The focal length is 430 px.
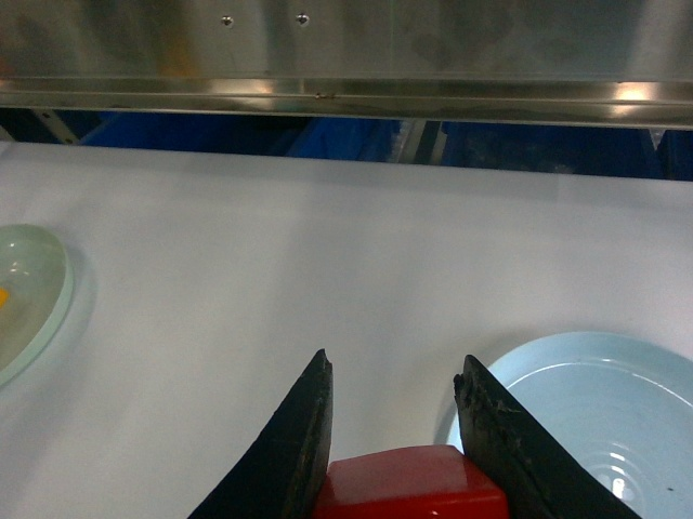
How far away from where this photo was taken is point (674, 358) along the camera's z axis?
0.259 m

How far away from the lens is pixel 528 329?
30.0 centimetres

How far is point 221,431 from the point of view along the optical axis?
0.298 metres

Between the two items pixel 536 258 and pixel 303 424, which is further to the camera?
pixel 536 258

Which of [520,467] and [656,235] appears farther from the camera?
[656,235]

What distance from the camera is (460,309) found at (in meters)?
0.319

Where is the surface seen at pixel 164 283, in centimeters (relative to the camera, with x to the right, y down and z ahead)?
(-16.5, 1.4, 37.9)

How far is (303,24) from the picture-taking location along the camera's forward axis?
29.0cm

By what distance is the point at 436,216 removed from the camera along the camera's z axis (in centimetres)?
37.2

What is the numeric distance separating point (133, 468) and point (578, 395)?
0.295 metres

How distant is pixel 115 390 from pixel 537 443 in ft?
1.110

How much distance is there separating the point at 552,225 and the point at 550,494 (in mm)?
321

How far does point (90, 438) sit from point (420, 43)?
0.355 meters

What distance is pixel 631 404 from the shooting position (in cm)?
26.0

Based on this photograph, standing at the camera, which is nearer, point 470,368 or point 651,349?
point 470,368

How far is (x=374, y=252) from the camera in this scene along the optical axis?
1.187ft

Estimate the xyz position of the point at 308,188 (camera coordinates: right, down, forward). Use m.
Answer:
(-0.043, -0.077, 0.418)

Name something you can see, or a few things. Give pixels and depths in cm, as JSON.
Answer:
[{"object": "red block", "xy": [410, 480], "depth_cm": 7.8}, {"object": "pale blue plate", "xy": [606, 399], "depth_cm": 26.4}]
